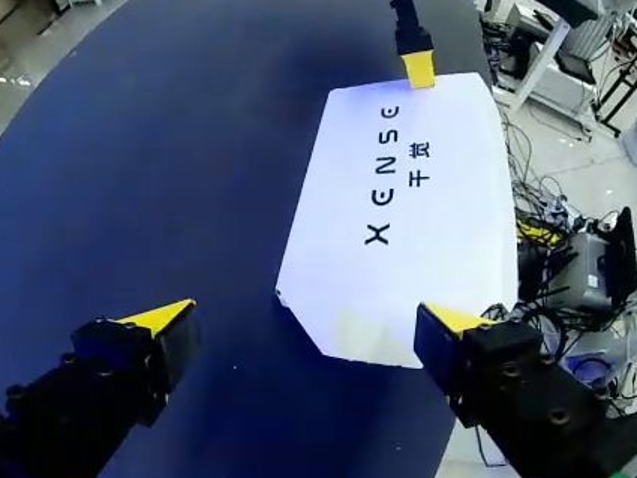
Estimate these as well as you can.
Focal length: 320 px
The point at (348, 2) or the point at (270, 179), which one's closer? the point at (270, 179)
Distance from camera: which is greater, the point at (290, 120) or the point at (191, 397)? the point at (290, 120)
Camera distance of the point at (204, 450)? about 7.8 in
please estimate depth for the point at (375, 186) about 8.3 in
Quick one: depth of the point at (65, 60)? about 13.7 in
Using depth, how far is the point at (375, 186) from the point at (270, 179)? about 4.3 in
